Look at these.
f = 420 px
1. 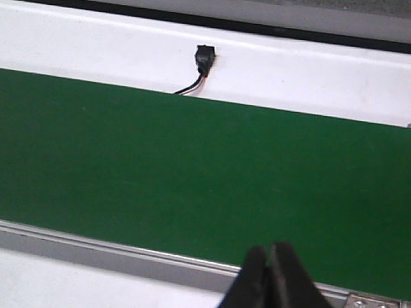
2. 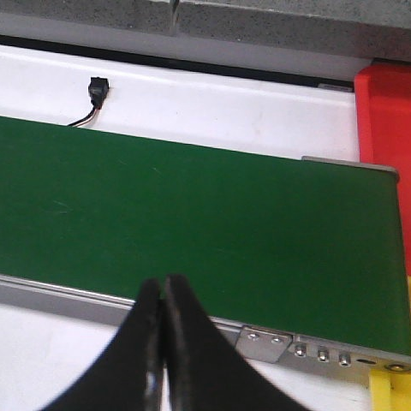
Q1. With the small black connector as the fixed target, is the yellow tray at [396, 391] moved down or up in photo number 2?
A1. up

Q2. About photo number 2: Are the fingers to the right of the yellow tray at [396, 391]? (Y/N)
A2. N

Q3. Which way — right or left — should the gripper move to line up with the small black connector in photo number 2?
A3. left

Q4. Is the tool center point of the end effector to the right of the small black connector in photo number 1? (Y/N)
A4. Y

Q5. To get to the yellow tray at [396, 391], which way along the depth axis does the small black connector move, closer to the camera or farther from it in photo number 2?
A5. closer

